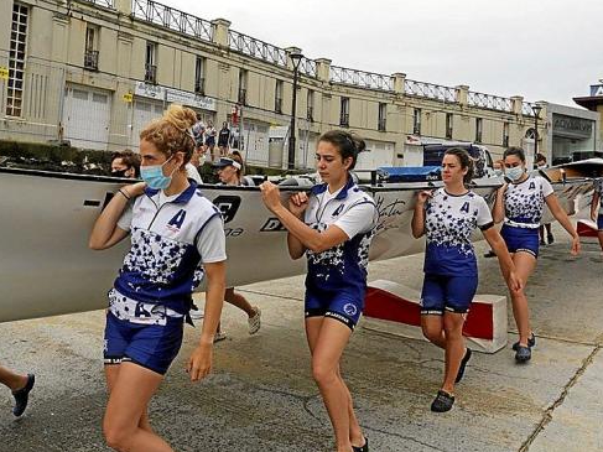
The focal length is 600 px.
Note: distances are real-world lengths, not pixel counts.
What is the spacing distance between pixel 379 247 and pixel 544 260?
6400mm

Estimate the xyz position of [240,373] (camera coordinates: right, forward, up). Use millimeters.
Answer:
(-483, 4751, -1172)

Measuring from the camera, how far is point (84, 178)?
2811 millimetres

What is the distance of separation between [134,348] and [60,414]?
187cm

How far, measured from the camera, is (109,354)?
2496mm

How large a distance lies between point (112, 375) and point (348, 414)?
125cm

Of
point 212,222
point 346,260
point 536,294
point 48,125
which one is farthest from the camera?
point 48,125

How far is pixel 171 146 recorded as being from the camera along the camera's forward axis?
2528 millimetres

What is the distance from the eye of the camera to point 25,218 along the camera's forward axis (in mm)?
2797

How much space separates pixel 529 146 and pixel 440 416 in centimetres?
5335

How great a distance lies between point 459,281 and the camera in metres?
4.01

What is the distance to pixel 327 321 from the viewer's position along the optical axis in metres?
3.05

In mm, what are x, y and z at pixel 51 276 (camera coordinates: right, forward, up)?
(-1300, 3100, -264)

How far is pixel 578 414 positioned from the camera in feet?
13.0

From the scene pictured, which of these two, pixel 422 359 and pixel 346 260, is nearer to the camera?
pixel 346 260

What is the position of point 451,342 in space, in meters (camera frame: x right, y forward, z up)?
(1.01, 4.03, -0.78)

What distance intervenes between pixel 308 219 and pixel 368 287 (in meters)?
3.05

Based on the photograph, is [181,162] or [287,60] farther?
[287,60]

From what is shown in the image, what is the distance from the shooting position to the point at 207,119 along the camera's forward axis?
111ft

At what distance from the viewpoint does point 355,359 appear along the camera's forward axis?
517cm

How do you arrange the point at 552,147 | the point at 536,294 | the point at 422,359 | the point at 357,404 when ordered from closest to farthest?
1. the point at 357,404
2. the point at 422,359
3. the point at 536,294
4. the point at 552,147

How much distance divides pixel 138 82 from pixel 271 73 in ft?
35.7

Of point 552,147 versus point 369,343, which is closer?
point 369,343
